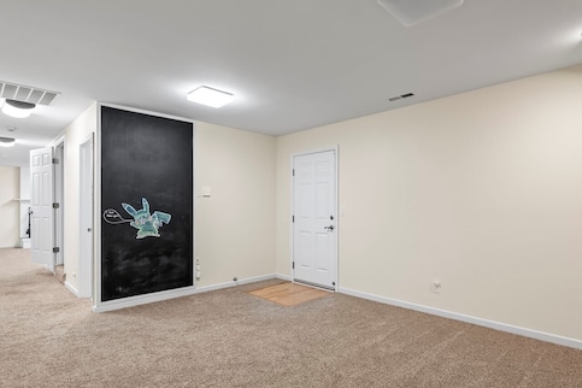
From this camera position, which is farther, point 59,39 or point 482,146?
point 482,146

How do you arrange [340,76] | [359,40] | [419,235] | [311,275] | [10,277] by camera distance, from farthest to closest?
[10,277] > [311,275] > [419,235] > [340,76] > [359,40]

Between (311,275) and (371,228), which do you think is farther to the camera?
(311,275)

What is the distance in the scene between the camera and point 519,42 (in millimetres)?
2451

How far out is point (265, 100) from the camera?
404 centimetres

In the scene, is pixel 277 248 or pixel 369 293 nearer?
pixel 369 293

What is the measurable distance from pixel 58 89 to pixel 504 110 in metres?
4.74

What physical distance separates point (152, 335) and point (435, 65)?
374 centimetres

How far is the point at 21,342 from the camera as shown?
329 centimetres

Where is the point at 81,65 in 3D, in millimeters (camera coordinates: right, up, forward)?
(-1841, 1133, 3232)

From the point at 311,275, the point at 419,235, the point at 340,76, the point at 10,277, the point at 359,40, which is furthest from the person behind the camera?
the point at 10,277

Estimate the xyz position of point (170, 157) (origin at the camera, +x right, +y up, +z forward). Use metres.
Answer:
(-1.64, 0.49, 4.82)

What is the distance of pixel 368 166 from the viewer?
4557 mm

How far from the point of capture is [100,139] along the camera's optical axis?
14.0ft

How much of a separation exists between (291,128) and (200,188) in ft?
5.57

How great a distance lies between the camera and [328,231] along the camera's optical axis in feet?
16.5

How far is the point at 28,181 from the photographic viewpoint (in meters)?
10.9

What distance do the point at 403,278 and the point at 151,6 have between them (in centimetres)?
370

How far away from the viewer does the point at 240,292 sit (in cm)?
494

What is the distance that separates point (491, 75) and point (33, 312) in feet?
18.9

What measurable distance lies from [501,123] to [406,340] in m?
2.42

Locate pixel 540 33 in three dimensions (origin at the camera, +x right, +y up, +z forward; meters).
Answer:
(1.85, 1.19, 2.30)

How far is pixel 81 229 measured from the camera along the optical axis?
4.80 m
